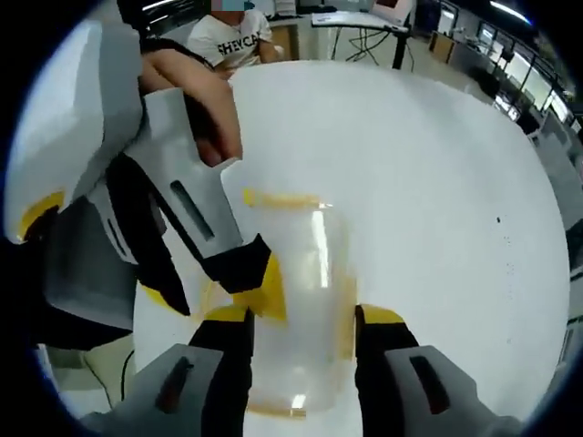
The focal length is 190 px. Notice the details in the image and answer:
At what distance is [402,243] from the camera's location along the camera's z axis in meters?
0.206

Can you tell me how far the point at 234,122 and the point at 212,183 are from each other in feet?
0.114

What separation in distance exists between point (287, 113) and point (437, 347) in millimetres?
429

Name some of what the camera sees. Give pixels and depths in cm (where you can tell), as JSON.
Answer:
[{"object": "white worktop", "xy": [436, 183], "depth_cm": 23.3}, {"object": "clear plastic food container", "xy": [296, 299]}]

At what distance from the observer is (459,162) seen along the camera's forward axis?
0.247 meters

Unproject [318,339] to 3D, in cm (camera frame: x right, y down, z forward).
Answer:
(2.1, 12.2, 17.4)

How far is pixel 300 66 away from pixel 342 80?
154 mm

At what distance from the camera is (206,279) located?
0.686 feet

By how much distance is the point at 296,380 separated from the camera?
156mm

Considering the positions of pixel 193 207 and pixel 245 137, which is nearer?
pixel 193 207

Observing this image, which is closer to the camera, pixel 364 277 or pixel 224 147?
pixel 224 147

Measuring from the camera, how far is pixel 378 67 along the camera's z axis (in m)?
0.398

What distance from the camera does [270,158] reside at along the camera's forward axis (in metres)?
0.271

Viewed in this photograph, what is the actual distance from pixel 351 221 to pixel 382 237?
42mm

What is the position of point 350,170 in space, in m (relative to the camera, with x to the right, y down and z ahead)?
(0.070, -0.070, 0.251)

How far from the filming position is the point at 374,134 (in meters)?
0.277

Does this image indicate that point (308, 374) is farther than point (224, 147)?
Yes

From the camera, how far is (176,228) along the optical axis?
0.067 metres
